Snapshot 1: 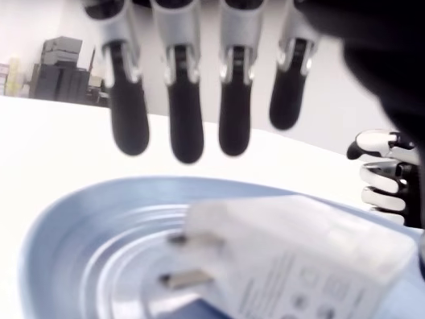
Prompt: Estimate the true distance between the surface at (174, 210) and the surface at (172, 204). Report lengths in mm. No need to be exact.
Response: 3 mm

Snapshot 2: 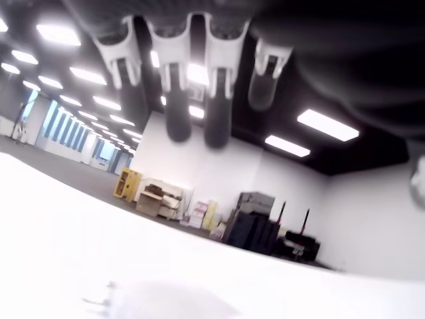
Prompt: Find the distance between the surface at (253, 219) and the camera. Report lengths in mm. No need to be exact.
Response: 4205 mm

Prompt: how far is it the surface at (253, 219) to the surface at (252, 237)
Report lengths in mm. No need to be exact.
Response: 271 mm

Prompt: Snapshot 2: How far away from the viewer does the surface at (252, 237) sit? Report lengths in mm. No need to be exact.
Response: 4117 mm

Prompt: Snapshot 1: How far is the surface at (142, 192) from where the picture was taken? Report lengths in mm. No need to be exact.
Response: 135 mm

